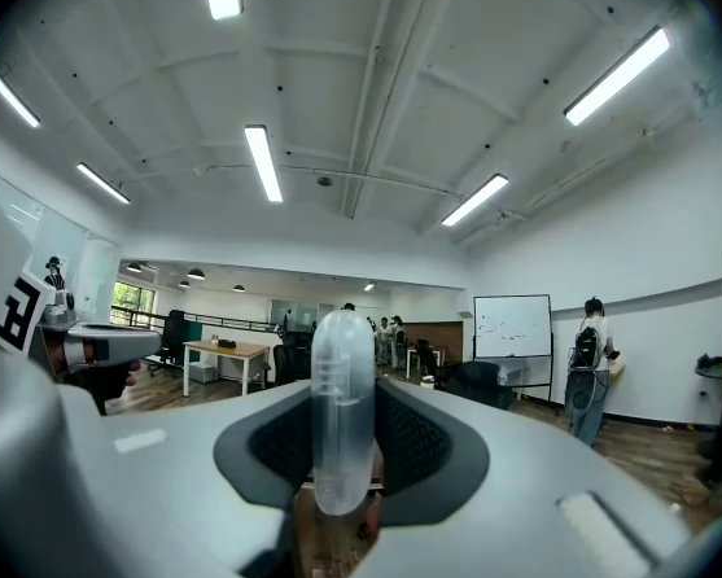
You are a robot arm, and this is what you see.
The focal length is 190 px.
Q1. Quick one: depth of point column 384, row 156? Tell me briefly.
A1. Close to 2.24 meters.

Q2. What's nearer the camera in this picture, point column 458, row 281 or point column 222, row 175? Answer in a sentence.
A2. It's point column 222, row 175.

Q3. How far is point column 351, row 135 from me, looking through this camera? Answer in a sentence.
A3. It's 2.10 meters away.

Q4. What depth would a depth sensor at the camera report for point column 358, row 244? Tell me briefly.
A4. Around 3.74 meters.

Q5. Say whether point column 298, row 121 sits closer to the lens than point column 488, row 338 does.
A5. yes

